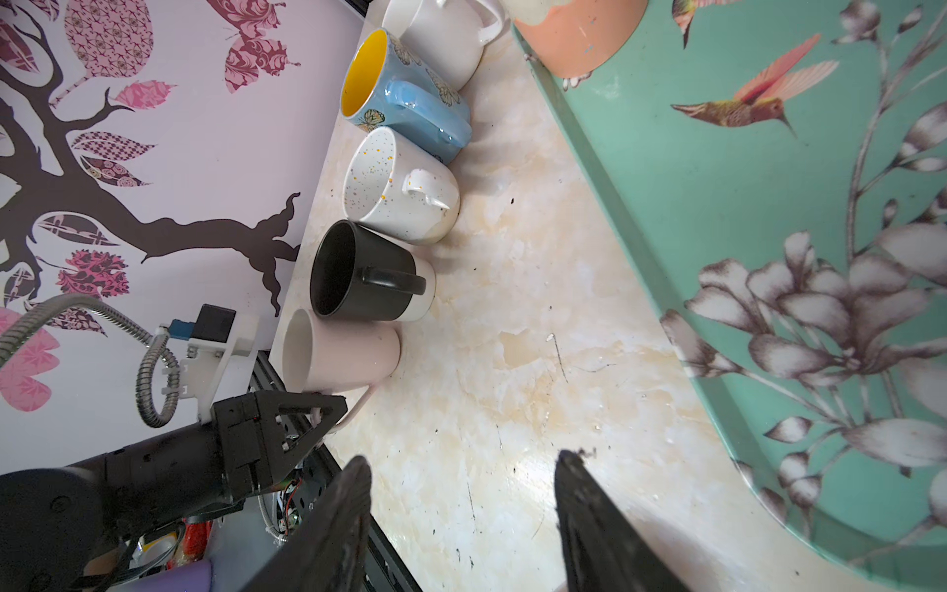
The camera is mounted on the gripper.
Prompt: Compute the position of the handle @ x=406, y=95 relative to the camera in centimetres. Axis convention: x forward, y right, z down.
Response: (28.1, -4.5, -14.7)

